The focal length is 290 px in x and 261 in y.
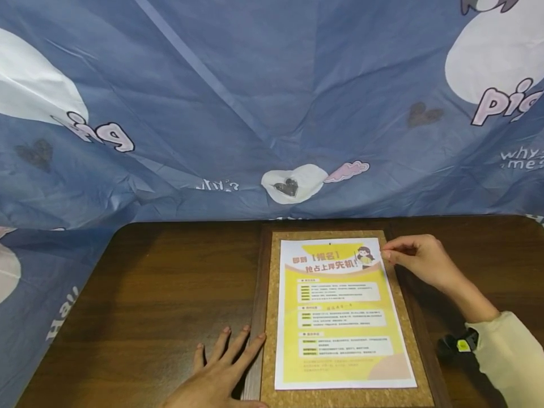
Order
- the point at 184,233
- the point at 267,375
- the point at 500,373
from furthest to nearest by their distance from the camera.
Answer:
1. the point at 184,233
2. the point at 267,375
3. the point at 500,373

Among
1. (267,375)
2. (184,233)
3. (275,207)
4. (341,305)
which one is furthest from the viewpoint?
(184,233)

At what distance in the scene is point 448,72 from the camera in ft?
1.240

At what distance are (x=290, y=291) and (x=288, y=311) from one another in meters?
0.041

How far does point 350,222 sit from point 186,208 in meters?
0.373

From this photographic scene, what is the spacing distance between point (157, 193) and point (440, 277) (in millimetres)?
493

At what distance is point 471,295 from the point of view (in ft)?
1.156

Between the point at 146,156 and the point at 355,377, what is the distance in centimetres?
47.9

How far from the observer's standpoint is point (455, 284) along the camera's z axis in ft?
1.201

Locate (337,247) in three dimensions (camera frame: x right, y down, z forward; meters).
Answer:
(0.141, 0.104, 0.599)

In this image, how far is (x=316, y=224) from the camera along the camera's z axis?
66.0cm

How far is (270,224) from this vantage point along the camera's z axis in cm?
65.8

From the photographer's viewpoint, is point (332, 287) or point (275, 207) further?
point (275, 207)

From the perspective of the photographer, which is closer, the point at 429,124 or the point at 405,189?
the point at 429,124

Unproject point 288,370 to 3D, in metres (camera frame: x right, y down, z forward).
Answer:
(0.026, 0.282, 0.435)

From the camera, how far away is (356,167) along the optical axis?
52.1 cm

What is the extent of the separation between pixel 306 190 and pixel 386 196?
18.0 centimetres

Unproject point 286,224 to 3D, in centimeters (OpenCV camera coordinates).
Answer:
(3.4, 5.2, 66.2)

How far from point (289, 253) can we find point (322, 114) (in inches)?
13.30

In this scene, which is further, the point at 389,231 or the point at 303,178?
the point at 389,231

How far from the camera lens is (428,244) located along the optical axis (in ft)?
1.331

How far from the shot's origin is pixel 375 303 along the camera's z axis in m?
0.502

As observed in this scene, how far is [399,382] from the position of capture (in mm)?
407
